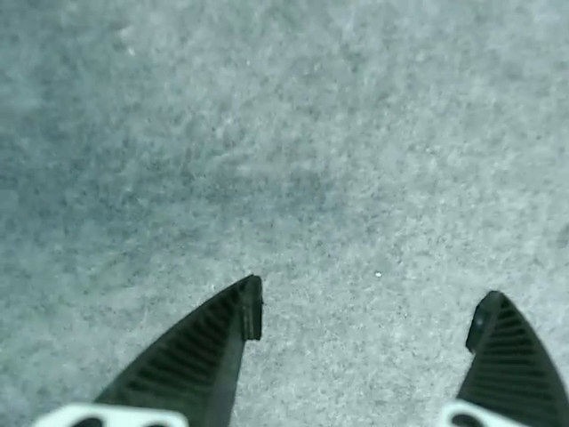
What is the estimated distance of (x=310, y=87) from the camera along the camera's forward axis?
6.20 inches

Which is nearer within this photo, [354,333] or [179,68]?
[179,68]

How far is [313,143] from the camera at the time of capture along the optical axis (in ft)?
0.528

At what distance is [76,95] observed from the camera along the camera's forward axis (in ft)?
0.509

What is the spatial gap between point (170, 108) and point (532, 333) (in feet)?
0.460

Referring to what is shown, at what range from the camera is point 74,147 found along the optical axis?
0.158 meters

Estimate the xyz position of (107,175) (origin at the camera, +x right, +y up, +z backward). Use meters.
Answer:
(-0.075, 0.015, -0.160)

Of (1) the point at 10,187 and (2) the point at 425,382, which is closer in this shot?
(1) the point at 10,187

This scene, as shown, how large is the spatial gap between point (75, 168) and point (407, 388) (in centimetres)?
17.0

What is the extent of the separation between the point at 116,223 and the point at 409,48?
0.447 ft

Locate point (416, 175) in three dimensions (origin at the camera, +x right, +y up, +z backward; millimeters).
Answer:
(50, 16, -165)

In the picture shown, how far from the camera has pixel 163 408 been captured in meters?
0.077

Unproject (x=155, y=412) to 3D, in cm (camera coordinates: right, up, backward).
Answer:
(-2.6, -3.7, -7.5)

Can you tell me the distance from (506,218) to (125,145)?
6.28 inches

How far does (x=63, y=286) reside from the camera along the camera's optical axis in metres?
0.168

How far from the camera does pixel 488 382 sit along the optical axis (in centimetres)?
8.5

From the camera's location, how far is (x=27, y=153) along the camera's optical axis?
15.8 centimetres

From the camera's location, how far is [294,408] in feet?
0.593

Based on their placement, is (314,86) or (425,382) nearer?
(314,86)
